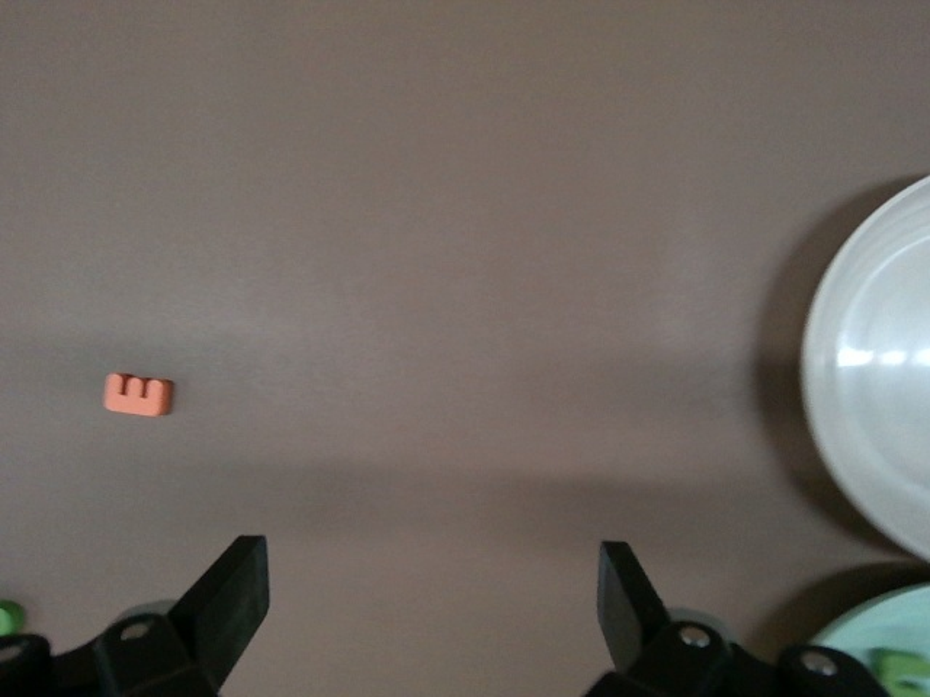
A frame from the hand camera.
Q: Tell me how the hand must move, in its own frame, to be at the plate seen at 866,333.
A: Right 21.1cm, then up 6.3cm, then forward 12.4cm.
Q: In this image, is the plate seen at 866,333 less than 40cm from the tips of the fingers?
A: Yes.
